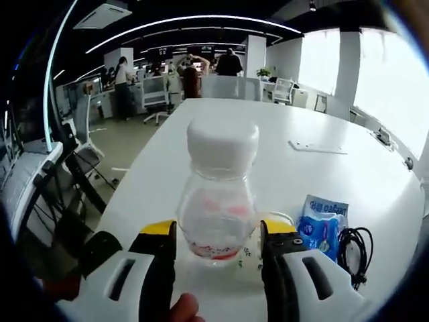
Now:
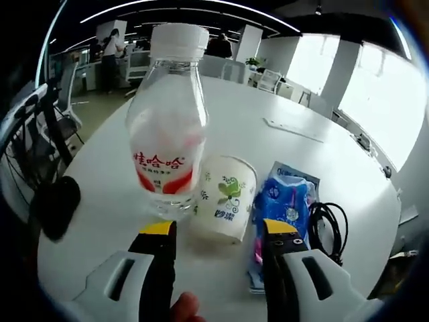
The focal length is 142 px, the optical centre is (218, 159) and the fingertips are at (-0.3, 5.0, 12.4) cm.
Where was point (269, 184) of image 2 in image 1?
[304, 222]
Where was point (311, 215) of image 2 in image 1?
[340, 242]
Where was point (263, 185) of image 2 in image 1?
[297, 223]
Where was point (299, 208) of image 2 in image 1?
[330, 240]
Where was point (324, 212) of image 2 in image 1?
[352, 236]
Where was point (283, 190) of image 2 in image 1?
[316, 224]
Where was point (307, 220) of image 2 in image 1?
[337, 248]
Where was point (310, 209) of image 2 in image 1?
[339, 237]
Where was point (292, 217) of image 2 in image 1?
[323, 248]
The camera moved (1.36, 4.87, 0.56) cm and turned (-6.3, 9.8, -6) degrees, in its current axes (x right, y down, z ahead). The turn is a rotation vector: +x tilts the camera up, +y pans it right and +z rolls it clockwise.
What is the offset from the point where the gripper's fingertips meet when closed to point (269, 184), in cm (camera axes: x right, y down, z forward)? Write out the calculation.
In image 1: (304, 222)
Lens distortion: too large to triangulate
Estimated depth ≈ 19.1 cm
Right of the camera ≈ 7.3 cm
Down from the camera ≈ 3.4 cm
Offset = (right, down, depth) - fingertips = (7.3, 3.4, 19.1) - (-0.3, 5.0, 12.4) = (7.6, -1.6, 6.7) cm
Between the fingers? no
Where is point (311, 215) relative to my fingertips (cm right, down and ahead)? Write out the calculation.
In image 1: (340, 242)
Lens distortion: too large to triangulate
Estimated depth ≈ 15.6 cm
Right of the camera ≈ 12.9 cm
Down from the camera ≈ 7.8 cm
Offset = (right, down, depth) - fingertips = (12.9, 7.8, 15.6) - (-0.3, 5.0, 12.4) = (13.2, 2.8, 3.2) cm
Between the fingers? no
